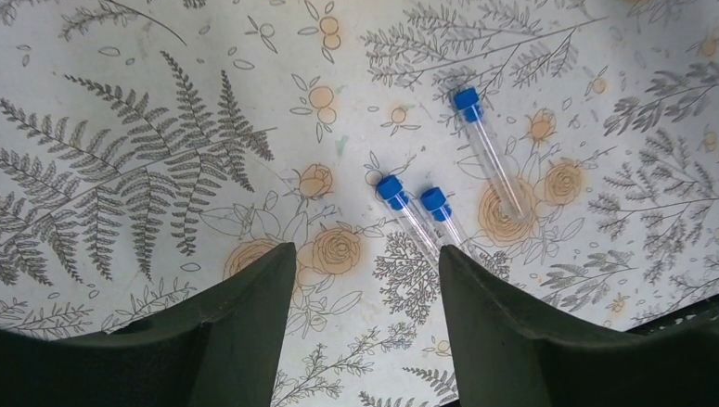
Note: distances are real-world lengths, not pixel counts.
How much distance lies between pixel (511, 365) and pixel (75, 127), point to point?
209mm

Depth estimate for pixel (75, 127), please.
189mm

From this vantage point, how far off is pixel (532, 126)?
236mm

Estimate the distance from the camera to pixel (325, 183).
215mm

